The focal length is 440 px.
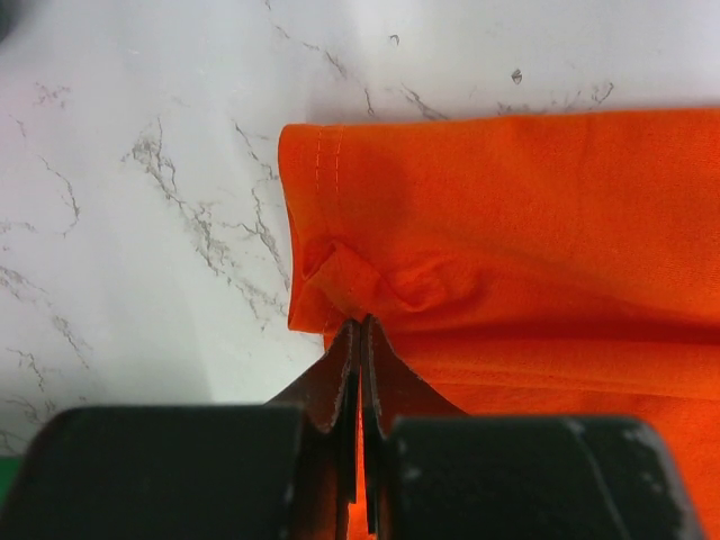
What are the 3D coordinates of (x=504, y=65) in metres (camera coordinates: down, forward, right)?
(-0.062, 0.132, 0.042)

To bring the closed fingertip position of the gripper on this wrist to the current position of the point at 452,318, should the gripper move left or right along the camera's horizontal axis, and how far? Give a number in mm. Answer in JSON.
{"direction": "right", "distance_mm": 31}

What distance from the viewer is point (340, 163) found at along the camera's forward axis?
5.50 inches

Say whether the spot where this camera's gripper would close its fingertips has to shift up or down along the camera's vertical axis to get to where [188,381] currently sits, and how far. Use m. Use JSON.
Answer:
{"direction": "down", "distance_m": 0.027}

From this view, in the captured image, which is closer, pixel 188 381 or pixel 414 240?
pixel 414 240

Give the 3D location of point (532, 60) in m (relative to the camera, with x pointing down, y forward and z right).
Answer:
(-0.063, 0.130, 0.050)

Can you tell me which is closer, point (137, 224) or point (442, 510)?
point (442, 510)

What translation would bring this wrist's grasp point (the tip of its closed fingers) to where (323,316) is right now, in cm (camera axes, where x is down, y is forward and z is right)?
(-0.2, 1.0, -1.4)

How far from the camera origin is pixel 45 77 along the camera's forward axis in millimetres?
154

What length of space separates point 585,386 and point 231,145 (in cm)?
14.7

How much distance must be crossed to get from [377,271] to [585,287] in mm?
68

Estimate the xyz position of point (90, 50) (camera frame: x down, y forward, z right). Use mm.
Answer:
(-76, 149, -94)

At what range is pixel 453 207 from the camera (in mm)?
138

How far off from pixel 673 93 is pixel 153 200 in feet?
0.57

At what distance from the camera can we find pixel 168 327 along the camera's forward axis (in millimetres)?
175

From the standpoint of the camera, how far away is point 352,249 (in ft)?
0.49

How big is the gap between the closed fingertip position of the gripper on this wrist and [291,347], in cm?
3.5

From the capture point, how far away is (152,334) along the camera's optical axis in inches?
6.98

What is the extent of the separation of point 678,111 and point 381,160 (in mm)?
87

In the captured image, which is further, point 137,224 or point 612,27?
point 137,224

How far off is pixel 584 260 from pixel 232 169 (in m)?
0.12

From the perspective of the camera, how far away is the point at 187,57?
145 millimetres

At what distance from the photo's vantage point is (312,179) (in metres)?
0.14

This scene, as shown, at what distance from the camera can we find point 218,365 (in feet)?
0.58

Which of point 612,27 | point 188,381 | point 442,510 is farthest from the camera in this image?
point 188,381

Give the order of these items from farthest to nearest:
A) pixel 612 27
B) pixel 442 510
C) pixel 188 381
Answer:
pixel 188 381, pixel 612 27, pixel 442 510
